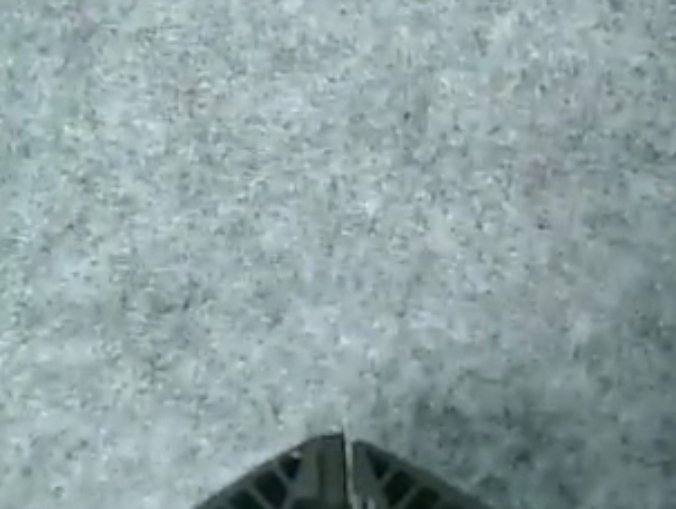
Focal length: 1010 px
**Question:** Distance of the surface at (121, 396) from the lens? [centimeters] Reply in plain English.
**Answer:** From the viewpoint of this photo, the surface at (121, 396) is 16.5 centimeters away.

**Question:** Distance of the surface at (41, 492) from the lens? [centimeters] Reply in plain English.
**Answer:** From the viewpoint of this photo, the surface at (41, 492) is 16.0 centimeters away.

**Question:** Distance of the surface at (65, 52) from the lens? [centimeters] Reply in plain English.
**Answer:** From the viewpoint of this photo, the surface at (65, 52) is 18.8 centimeters away.

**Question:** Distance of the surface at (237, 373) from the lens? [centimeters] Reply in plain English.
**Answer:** From the viewpoint of this photo, the surface at (237, 373) is 16.6 centimeters away.

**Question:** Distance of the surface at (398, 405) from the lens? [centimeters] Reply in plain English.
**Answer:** From the viewpoint of this photo, the surface at (398, 405) is 16.2 centimeters away.

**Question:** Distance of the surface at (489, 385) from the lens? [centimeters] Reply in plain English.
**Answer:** From the viewpoint of this photo, the surface at (489, 385) is 16.3 centimeters away.

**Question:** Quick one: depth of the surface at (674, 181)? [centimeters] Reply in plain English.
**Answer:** Looking through the camera, the surface at (674, 181) is about 17.4 centimeters away.

